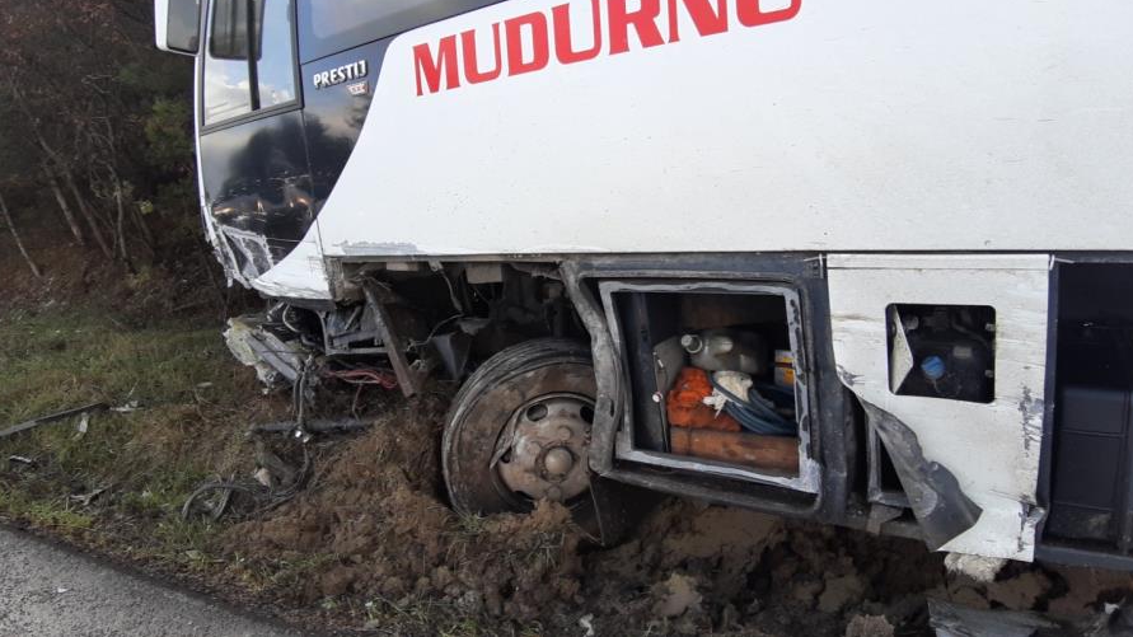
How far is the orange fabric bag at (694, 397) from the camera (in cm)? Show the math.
Endpoints: (668, 423), (737, 423)
True span ≈ 23.7 cm
Apparent span = 737 - 668 = 69 px
Focal length ≈ 740 px
Depth = focal length · true span / apparent span = 740 · 23.7 / 69 = 254.2 cm
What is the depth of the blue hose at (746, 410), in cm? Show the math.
Endpoints: (705, 401), (797, 428)
True span ≈ 31.5 cm
Apparent span = √((797 - 705)² + (428 - 401)²) = 96 px
Depth = focal length · true span / apparent span = 740 · 31.5 / 96 = 242.8 cm
